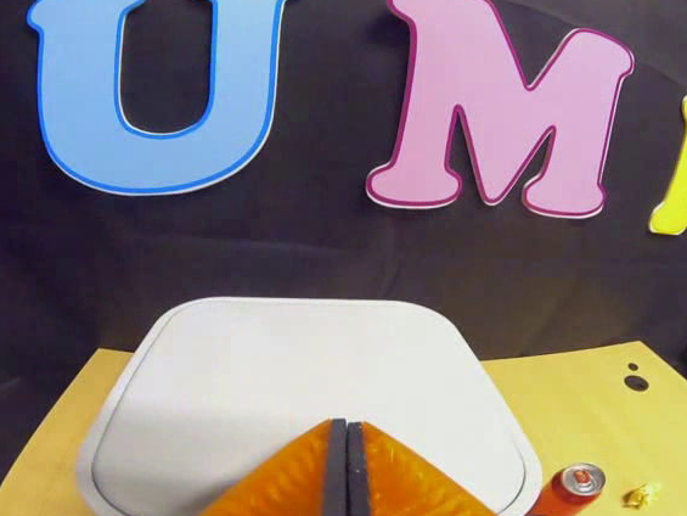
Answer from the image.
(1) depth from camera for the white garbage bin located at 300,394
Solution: ~19.5 centimetres.
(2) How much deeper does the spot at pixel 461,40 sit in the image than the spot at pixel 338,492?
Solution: ~26.2 centimetres.
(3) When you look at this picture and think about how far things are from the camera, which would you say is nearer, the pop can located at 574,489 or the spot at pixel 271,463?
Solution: The spot at pixel 271,463.
